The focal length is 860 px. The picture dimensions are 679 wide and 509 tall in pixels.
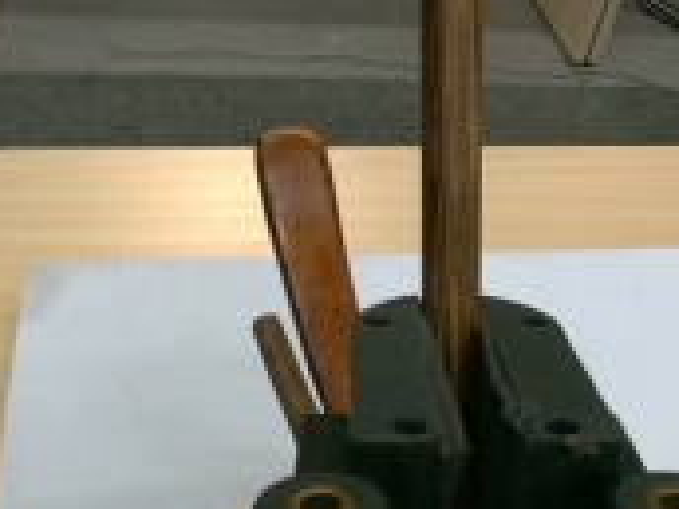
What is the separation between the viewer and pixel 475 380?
0.325ft

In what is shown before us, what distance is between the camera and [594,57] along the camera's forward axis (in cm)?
180.4

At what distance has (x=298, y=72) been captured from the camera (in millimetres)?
1670

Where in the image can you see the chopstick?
(452, 72)

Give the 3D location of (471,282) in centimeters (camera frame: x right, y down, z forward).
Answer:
(1.5, 0.3, 9.7)

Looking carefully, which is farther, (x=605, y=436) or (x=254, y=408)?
(x=254, y=408)

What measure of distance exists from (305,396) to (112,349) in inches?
4.81

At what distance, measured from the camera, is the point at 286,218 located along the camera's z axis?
19.0 centimetres

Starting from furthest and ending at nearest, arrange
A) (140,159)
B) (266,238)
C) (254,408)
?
1. (140,159)
2. (266,238)
3. (254,408)

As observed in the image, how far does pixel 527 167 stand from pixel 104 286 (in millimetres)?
216

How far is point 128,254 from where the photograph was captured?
0.350m

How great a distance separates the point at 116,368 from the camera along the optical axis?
0.284m

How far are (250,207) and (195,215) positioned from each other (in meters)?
0.024

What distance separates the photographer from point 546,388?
85mm

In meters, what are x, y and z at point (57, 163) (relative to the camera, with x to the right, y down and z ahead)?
(-0.125, -0.040, 0.388)

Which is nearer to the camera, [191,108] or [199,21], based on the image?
[191,108]

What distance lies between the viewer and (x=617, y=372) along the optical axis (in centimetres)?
30.4

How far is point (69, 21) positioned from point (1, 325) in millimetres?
1526
